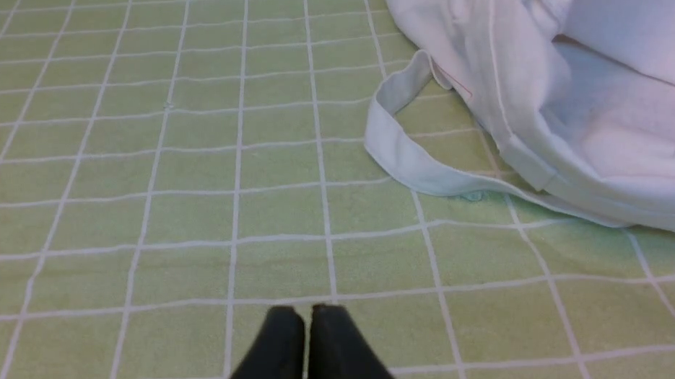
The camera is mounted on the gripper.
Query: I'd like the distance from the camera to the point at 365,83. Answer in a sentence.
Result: Measured from the camera, the point at 365,83 is 0.425 m away.
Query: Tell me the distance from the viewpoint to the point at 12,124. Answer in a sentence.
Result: The distance between the lens and the point at 12,124 is 0.392 m.
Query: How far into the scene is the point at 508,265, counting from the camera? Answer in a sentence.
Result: The point at 508,265 sits 0.309 m from the camera.
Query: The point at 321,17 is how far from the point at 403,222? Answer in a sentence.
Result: The actual distance between the point at 403,222 and the point at 321,17 is close to 0.223 m.
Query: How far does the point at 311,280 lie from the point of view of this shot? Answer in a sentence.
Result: The point at 311,280 appears at a camera distance of 0.302 m.
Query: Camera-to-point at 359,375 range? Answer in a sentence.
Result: The point at 359,375 sits 0.089 m from the camera.
